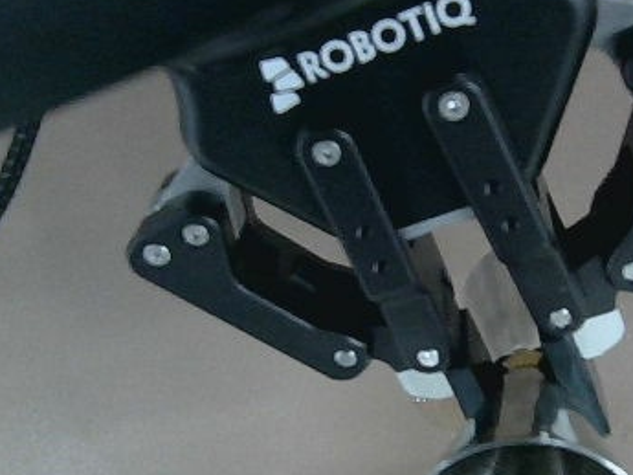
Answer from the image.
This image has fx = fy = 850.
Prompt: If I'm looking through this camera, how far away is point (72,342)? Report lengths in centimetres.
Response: about 37.8 cm

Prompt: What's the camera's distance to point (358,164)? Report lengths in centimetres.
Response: about 15.3 cm

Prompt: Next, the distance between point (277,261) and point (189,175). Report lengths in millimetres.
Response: about 27 mm

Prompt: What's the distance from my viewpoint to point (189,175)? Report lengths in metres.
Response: about 0.175 m

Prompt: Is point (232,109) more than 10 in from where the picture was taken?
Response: no

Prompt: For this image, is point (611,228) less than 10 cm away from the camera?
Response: no

